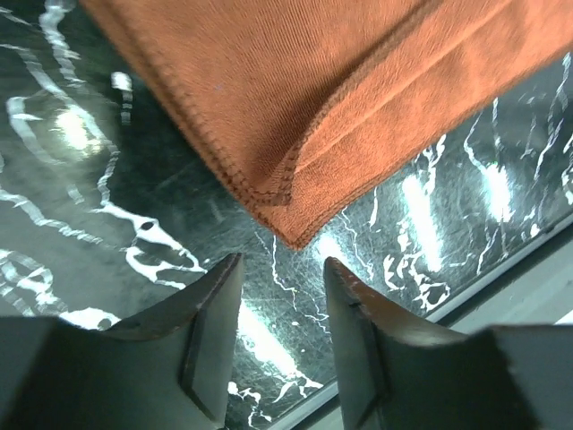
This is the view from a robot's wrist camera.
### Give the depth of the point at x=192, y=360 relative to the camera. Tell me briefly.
The point at x=192, y=360 has a depth from the camera of 0.067 meters.

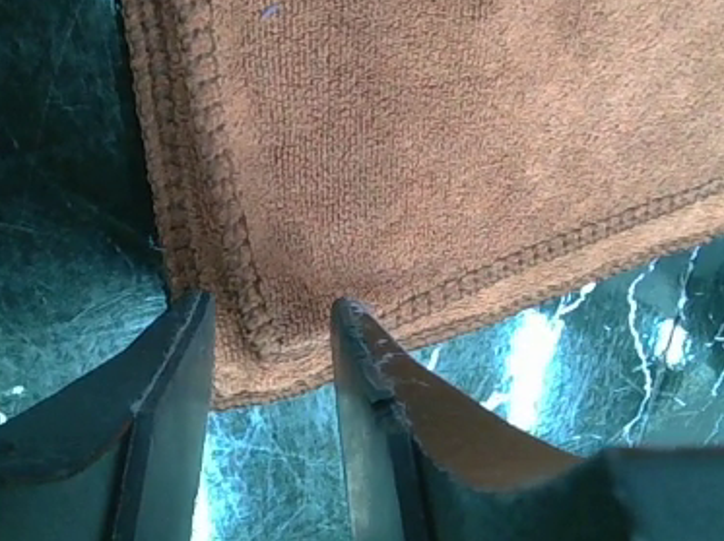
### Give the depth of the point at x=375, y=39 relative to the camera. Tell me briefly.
The point at x=375, y=39 has a depth from the camera of 0.142 meters.

